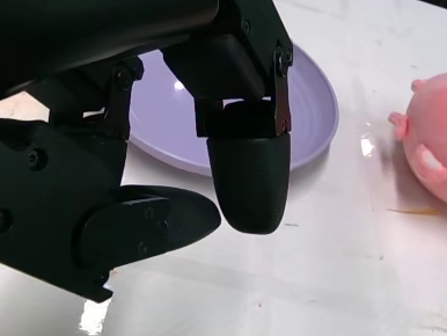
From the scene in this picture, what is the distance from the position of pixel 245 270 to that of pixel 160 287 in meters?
0.048

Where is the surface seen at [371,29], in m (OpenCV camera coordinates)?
(0.160, -0.151, 0.488)

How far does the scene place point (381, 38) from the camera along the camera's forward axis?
480 millimetres

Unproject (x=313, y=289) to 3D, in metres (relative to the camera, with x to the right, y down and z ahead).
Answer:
(0.050, 0.068, 0.263)

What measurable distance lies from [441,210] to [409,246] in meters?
0.051

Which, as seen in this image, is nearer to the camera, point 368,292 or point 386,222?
point 368,292

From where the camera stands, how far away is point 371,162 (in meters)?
0.345

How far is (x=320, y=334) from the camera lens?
0.246 metres

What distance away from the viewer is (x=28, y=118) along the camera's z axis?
287mm

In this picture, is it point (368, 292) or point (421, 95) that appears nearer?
point (368, 292)

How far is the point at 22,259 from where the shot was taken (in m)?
0.088

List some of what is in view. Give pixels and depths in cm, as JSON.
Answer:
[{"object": "plate", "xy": [310, 108], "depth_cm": 36.5}]

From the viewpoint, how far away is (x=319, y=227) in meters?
0.293

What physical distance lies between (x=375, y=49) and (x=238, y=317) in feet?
1.087

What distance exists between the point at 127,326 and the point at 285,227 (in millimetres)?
111

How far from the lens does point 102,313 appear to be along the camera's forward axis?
0.225m

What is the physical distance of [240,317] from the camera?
242mm

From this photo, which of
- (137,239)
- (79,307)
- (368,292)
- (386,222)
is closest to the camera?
(137,239)
